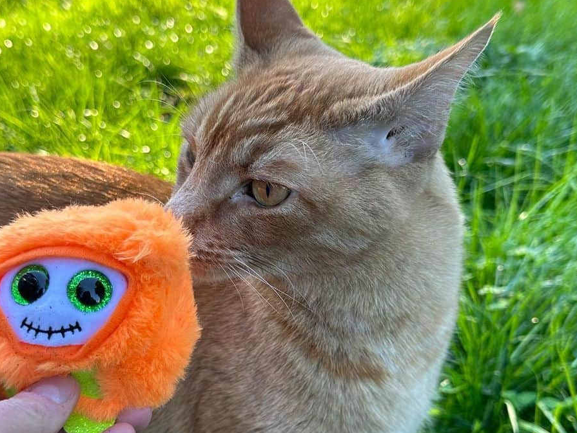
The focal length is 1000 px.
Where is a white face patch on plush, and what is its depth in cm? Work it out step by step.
Pixel: (58, 299)
Opposite edges: (0, 306), (126, 290)
Size in pixels = sqrt((126 - 0)**2 + (306 - 290)**2) = 127 px
True size ~ 4.4 cm
Depth = focal length * true size / size in pixels = 1000 * 4.4 / 127 = 34.6 cm
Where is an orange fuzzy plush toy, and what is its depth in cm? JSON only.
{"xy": [84, 307], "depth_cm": 35.1}
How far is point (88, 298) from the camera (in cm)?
35.0
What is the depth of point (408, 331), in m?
0.480
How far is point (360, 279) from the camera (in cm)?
45.5
